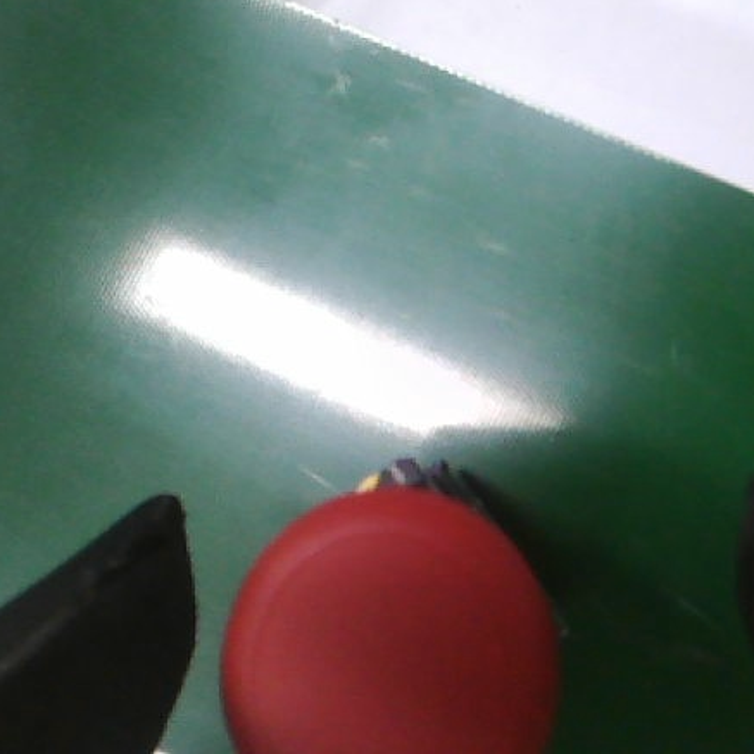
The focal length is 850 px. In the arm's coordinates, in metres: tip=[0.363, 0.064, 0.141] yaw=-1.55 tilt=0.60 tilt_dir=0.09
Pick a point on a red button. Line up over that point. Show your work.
Red button: at (390, 628)
Spot straight below the gripper: (478, 553)
Offset right in the picture ≈ -0.009 m
Offset up in the picture ≈ -0.008 m
Picture right, in the arm's axes = (cos(yaw), sin(yaw)) = (cos(-1.55), sin(-1.55)) = (0.021, -1.000)
Picture up, in the arm's axes = (-sin(yaw), cos(yaw)) = (1.000, 0.021)
Move = offset right · picture right + offset up · picture up = -0.009 · (0.021, -1.000) + (-0.008) · (1.000, 0.021) = (-0.008, 0.009) m
Target = tip + move = (0.363, 0.064) + (-0.008, 0.009) = (0.355, 0.073) m
Distance to move = √((-0.008)² + 0.009²) = 0.012 m
Lined up already (within 0.02 m)? 0.012 < 0.02, so yes
